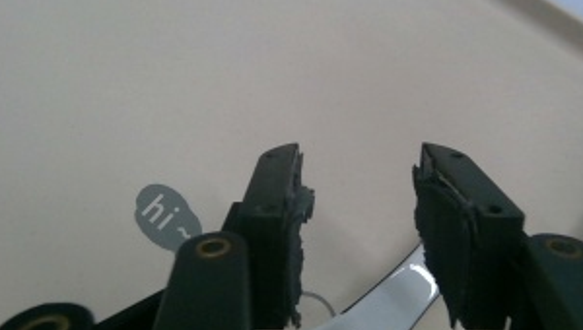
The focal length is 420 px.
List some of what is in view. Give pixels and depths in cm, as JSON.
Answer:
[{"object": "white spoon", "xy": [370, 317], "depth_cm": 13.3}]

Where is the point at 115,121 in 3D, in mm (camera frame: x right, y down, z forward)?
(-73, -19, 182)

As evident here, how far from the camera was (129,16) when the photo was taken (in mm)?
208

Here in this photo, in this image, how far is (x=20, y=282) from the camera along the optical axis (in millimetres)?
157

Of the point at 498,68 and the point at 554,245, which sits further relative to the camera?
the point at 498,68

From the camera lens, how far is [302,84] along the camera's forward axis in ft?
0.598

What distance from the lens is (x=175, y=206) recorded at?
6.42 inches

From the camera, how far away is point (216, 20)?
0.663ft

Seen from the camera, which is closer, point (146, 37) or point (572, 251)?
point (572, 251)

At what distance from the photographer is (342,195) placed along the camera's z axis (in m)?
0.159

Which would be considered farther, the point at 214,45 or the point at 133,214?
the point at 214,45

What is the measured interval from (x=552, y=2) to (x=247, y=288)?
193 mm

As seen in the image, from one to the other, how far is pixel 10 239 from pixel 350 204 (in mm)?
126

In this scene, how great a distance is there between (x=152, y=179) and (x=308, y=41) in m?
0.090

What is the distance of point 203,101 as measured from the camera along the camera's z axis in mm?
183

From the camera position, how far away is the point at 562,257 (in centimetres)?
6.3

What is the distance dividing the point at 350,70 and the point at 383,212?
66mm

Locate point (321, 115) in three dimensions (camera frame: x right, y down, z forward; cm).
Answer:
(1.3, -2.1, 17.5)
